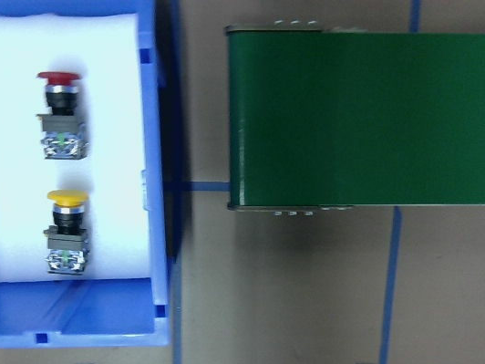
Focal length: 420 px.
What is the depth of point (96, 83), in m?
0.399
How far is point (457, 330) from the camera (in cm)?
48.9
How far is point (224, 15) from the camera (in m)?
0.418
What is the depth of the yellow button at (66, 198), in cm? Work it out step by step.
Physical size ~ 3.5 cm
Endpoints: (48, 198), (87, 198)
Apparent size = 87 - 48 = 39 px
Depth = focal length * physical size / apparent size = 420 * 3.5 / 39 = 37.7 cm
